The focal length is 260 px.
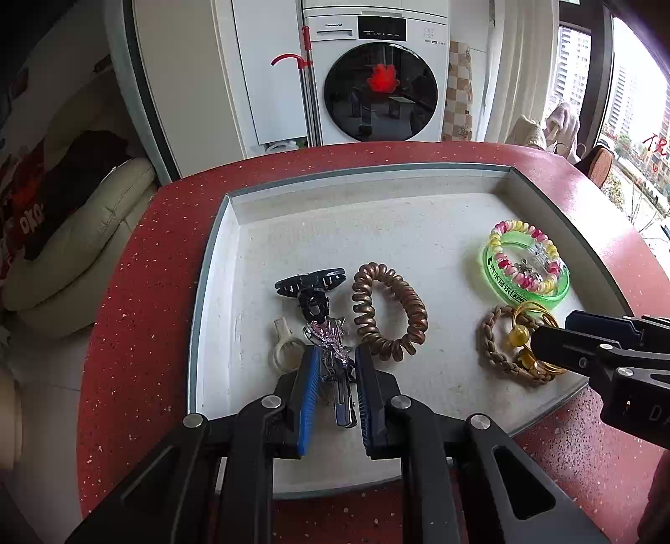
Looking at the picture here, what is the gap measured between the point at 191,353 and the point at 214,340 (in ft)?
0.09

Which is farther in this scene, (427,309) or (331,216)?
(331,216)

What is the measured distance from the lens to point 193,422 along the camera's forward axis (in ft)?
0.21

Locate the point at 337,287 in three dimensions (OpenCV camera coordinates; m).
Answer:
(0.000, 0.001, 0.167)

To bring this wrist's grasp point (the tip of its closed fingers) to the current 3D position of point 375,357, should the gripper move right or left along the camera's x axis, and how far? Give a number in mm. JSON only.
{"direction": "right", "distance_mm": 21}

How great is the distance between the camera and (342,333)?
14.4 cm

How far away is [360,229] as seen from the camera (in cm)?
20.2

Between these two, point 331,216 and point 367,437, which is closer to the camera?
point 367,437

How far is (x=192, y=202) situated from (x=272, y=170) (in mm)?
107

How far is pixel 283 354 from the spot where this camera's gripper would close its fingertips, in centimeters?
3.2

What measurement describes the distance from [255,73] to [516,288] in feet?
3.71

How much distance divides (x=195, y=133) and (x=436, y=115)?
1.01 meters

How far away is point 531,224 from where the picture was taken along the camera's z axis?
20.0 cm

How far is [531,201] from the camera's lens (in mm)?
196

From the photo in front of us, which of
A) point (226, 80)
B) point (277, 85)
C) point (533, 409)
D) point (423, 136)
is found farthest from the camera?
point (423, 136)

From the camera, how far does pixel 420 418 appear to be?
0.07 meters

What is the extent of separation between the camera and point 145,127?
22.13 inches

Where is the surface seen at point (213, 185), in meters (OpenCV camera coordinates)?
(-0.160, -0.129, 0.287)

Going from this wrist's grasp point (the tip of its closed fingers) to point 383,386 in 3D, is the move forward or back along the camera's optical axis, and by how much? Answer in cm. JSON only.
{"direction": "back", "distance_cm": 3.9}

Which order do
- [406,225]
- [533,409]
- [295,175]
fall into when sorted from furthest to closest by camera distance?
[295,175] > [406,225] > [533,409]

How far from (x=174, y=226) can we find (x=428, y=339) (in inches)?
10.69

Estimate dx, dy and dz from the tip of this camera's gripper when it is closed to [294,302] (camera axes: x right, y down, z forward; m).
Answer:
(-0.027, -0.024, 0.033)

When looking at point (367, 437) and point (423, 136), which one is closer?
point (367, 437)

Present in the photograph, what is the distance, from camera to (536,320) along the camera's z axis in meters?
0.13

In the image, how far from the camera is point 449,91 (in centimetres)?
87.7

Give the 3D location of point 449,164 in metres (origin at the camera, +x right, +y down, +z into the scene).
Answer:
(0.105, -0.115, 0.208)

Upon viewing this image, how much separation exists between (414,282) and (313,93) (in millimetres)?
842
